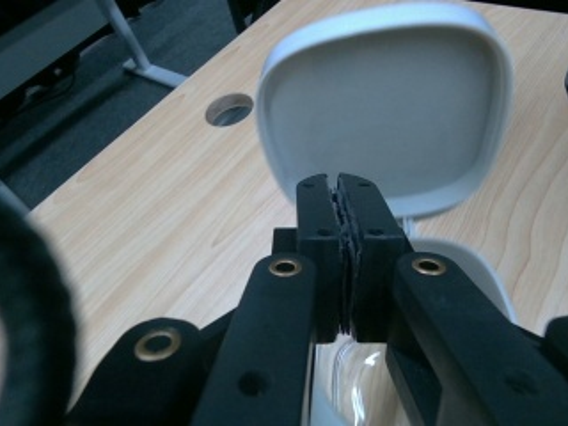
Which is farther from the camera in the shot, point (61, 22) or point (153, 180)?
point (61, 22)

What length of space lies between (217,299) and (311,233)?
197 mm

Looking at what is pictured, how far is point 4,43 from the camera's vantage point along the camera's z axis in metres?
1.358

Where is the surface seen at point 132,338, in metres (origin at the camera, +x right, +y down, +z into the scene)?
(-0.024, 0.020, 0.062)

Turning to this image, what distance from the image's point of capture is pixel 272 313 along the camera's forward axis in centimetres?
6.3

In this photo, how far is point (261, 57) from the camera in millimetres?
431

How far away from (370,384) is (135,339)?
0.601 feet

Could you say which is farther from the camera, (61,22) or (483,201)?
(61,22)

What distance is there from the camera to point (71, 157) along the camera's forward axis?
1.539 metres

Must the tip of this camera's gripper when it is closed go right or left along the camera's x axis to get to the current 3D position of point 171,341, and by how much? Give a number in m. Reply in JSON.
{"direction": "left", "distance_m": 0.034}

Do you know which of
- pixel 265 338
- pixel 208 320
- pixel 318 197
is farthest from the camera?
pixel 208 320

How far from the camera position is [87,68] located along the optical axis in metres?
1.909

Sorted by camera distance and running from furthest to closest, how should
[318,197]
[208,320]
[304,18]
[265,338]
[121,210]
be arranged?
1. [304,18]
2. [121,210]
3. [208,320]
4. [318,197]
5. [265,338]

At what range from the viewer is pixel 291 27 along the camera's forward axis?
17.87 inches

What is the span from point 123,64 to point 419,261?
1.962m

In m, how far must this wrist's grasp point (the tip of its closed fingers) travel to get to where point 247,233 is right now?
0.188

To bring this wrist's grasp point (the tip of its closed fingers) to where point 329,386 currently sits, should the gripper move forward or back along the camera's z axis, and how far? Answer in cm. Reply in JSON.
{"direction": "forward", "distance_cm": 10.6}

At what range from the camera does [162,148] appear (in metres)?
0.377

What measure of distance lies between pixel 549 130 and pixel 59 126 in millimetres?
1829

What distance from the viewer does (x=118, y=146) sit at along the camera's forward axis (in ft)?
1.290

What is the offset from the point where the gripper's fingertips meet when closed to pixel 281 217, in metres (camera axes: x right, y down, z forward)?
(-0.018, 0.001, 0.183)

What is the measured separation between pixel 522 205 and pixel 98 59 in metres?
2.129

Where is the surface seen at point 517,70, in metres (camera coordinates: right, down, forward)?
(0.207, -0.127, 0.328)

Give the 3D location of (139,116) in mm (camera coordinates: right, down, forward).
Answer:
(-583, -392, 1590)

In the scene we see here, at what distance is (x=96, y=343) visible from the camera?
26.9cm

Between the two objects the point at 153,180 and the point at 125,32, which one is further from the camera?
the point at 125,32

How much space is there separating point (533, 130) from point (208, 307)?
276 mm
